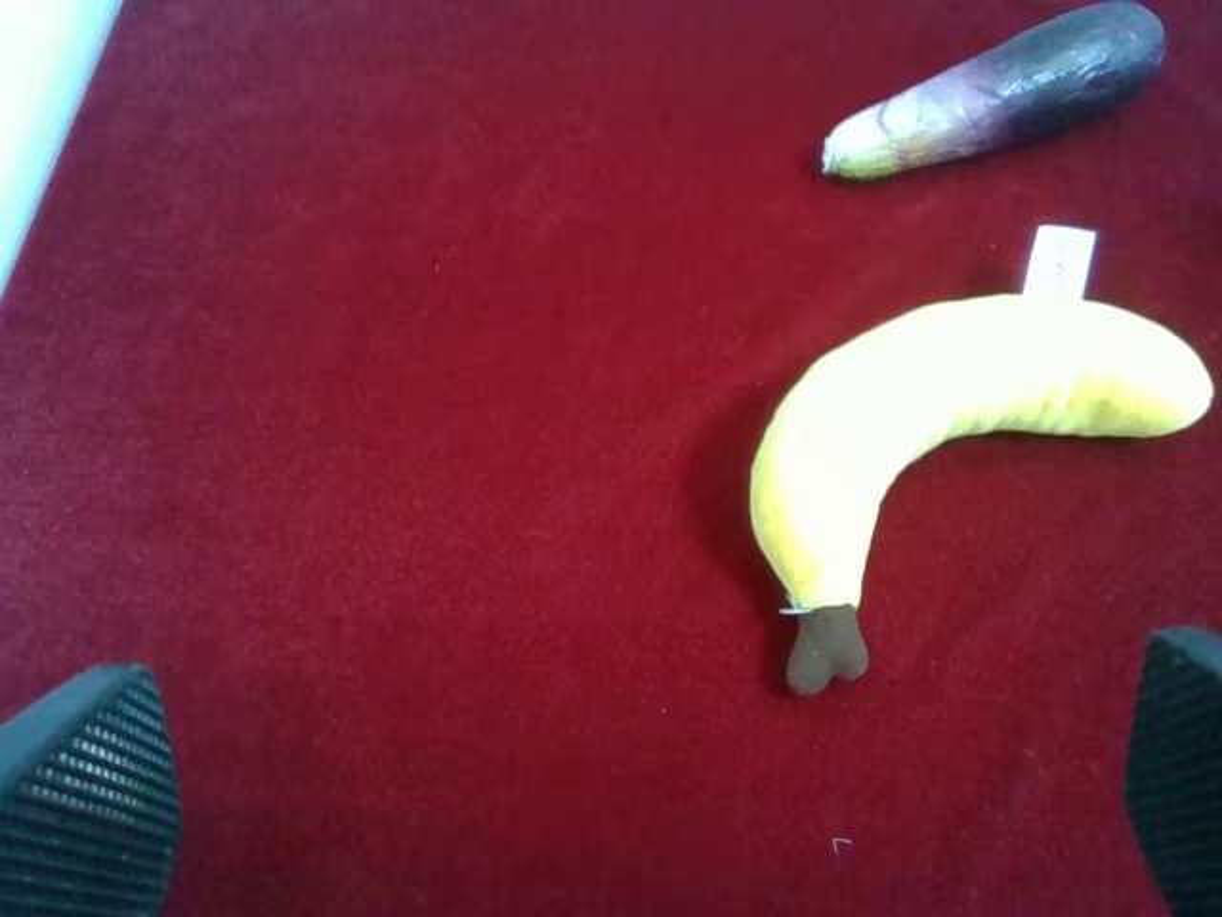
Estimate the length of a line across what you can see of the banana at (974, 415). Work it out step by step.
True span ≈ 15.3 cm
Edge pixels: (772, 568), (1116, 308)
Apparent span = √((1116 - 772)² + (568 - 308)²) = 431 px
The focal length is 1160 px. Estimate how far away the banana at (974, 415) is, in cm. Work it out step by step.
Depth = focal length · true span / apparent span = 1160 · 15.3 / 431 = 41.2 cm
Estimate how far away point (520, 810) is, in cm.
35.1
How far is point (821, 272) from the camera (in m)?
0.465
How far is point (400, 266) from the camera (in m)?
0.468
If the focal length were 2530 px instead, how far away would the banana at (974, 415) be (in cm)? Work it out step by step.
Depth = focal length · true span / apparent span = 2530 · 15.3 / 431 = 89.8 cm
